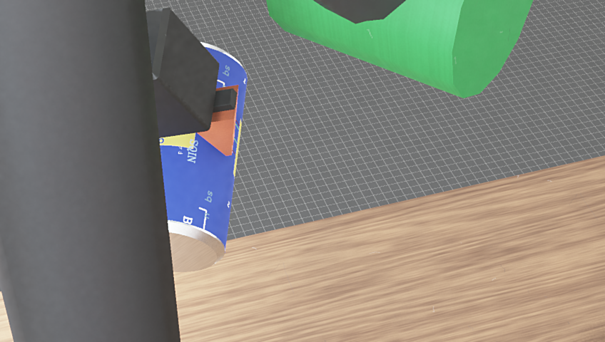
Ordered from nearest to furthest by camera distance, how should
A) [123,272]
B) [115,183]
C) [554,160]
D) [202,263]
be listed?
[115,183] < [123,272] < [202,263] < [554,160]

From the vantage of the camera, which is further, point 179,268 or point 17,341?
point 179,268

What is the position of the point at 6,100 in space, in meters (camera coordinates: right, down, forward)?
(-0.081, -0.019, 0.321)

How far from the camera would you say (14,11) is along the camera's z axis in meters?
0.302

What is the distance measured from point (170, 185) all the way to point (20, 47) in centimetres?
33.1

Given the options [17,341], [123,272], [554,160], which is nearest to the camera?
[123,272]

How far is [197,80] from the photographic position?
602 mm

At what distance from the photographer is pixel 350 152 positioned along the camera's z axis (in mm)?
1968

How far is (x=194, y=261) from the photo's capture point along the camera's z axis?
66.5 centimetres

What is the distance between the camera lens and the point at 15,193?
13.59 inches

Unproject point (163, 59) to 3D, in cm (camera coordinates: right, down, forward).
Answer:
(-6.8, -5.4, 57.3)

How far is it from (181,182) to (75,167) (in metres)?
0.302

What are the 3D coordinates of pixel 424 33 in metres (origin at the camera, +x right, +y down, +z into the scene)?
(0.044, -0.050, 0.426)

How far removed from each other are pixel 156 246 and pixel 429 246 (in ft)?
1.699

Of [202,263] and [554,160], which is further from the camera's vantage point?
[554,160]

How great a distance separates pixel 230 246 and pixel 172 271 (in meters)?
0.473

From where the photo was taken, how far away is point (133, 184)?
1.168 ft

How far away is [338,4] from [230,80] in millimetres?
267

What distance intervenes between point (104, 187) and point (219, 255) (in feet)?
1.023

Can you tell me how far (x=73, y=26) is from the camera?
0.309m

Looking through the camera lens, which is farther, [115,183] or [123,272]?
[123,272]

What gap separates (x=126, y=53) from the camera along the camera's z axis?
32.8cm

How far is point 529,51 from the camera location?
7.204ft
